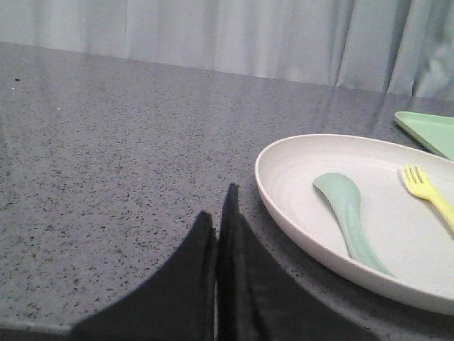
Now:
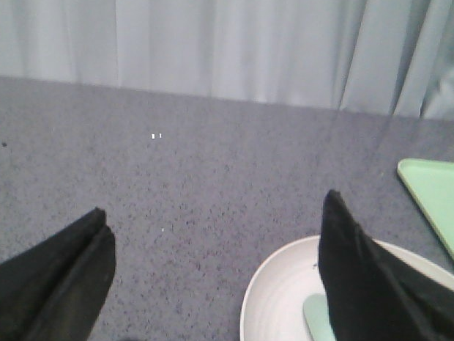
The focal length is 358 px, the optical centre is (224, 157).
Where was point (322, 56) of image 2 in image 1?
[320, 33]
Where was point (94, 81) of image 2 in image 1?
[103, 54]
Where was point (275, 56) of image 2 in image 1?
[276, 32]
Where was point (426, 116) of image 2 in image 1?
[418, 95]
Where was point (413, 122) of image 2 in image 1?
[406, 98]
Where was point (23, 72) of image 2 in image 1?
[34, 44]
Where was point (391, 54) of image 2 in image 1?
[383, 32]
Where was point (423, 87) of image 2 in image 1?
[414, 66]
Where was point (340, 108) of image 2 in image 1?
[337, 85]
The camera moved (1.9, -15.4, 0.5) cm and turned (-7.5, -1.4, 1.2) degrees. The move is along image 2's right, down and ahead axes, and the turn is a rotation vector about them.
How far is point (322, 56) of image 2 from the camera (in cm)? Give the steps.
Match in image 1: (320, 33)
Lens distortion: small
Corrected for the turn = (320, 33) rotated by (7.5, 1.4, -1.2) degrees = (332, -26)
Disparity in y = -26 - 56 = -82 px
Pixels from centre = -26 - 157 = -183 px
Depth = (focal length · move down - pixels from centre · move ahead) / disparity = (358 · (-15.4) - (-183) · 0.5) / (-82) = (-5513.2 - (-91.5)) / (-82) = -5421.7 / (-82) = 66.1 cm
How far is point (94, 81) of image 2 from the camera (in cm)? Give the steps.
Match in image 1: (103, 54)
Lens distortion: small
Corrected for the turn = (103, 54) rotated by (7.5, 1.4, -1.2) degrees = (104, 5)
Disparity in y = 5 - 81 = -76 px
Pixels from centre = 5 - 157 = -152 px
Depth = (focal length · move down - pixels from centre · move ahead) / disparity = (358 · (-15.4) - (-152) · 0.5) / (-76) = (-5513.2 - (-76)) / (-76) = -5437.2 / (-76) = 71.5 cm
